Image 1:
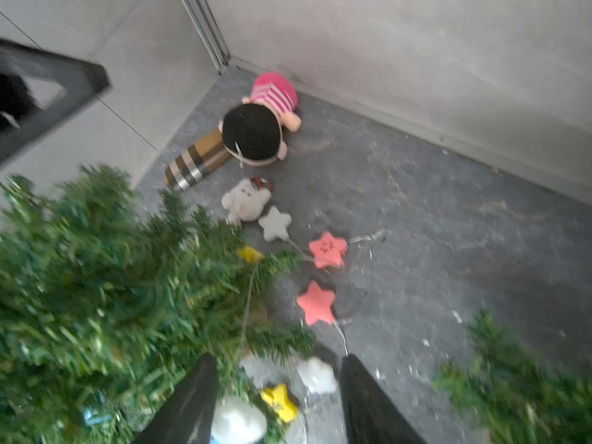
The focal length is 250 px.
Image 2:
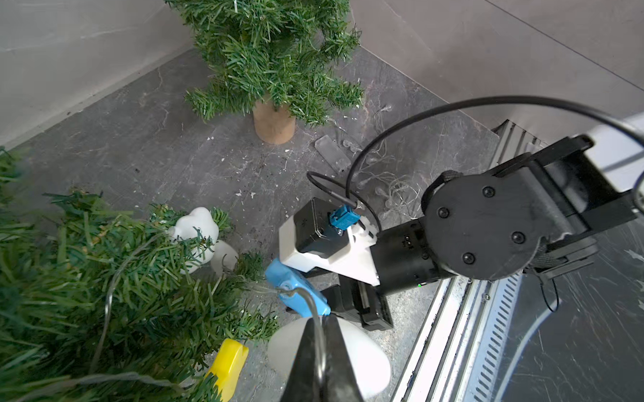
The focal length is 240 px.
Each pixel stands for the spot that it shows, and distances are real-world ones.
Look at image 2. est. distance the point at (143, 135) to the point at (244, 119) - 0.185 metres
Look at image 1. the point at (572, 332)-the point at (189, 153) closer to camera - the point at (572, 332)
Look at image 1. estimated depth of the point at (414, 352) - 0.342 metres
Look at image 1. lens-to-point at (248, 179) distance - 0.461 metres
